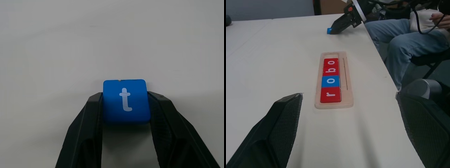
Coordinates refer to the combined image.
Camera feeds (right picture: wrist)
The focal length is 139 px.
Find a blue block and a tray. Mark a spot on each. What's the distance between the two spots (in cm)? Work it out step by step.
Blue block: pixel (329, 31), depth ≈ 40.4 cm
Tray: pixel (347, 80), depth ≈ 24.2 cm
Offset in the image plane ≈ 15.5 cm
Depth offset = 40.4 − 24.2 = 16.2 cm
Distance = √(offset in the image plane² + depth offset²) = √(15.5² + 16.2²) = 22.4 cm
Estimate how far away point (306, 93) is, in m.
0.225
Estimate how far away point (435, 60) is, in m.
0.915
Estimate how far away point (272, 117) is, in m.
0.067
